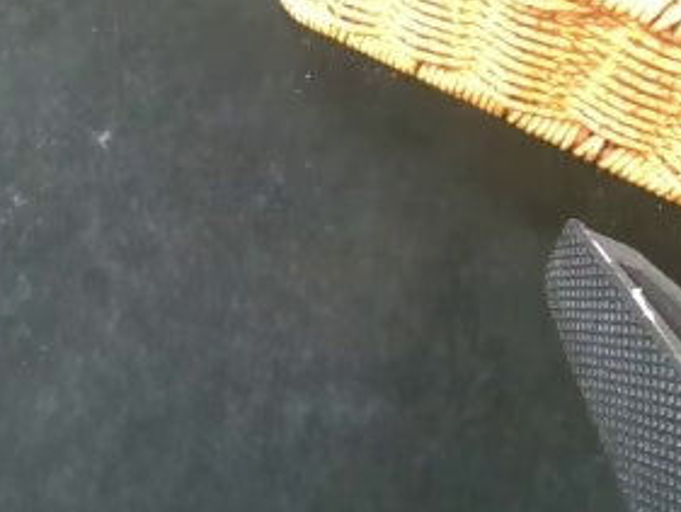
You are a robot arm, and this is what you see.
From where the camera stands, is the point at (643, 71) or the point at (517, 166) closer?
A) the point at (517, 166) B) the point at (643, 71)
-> B
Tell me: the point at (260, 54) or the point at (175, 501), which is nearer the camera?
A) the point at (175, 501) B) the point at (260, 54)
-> A
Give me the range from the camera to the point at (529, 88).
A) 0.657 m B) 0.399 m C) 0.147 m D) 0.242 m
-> D
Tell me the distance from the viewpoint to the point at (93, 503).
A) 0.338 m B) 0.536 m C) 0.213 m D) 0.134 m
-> C
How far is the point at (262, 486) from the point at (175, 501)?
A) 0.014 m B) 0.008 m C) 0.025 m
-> C
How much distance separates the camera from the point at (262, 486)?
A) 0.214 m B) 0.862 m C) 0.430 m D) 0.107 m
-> A
